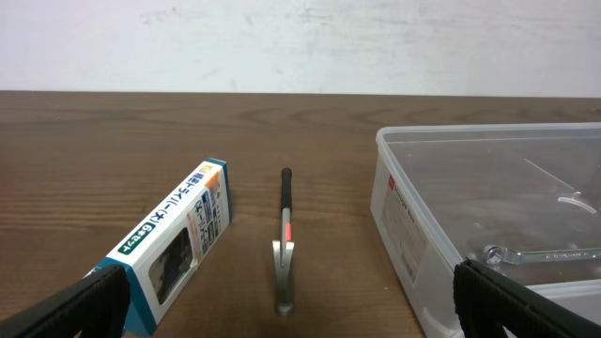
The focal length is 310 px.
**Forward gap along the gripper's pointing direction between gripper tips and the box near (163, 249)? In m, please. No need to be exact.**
Approximately 0.10 m

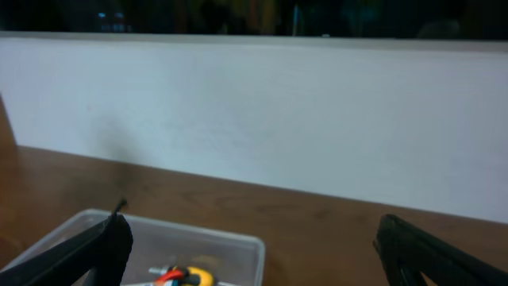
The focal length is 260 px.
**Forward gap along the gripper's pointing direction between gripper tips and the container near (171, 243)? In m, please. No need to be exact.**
Approximately 0.23 m

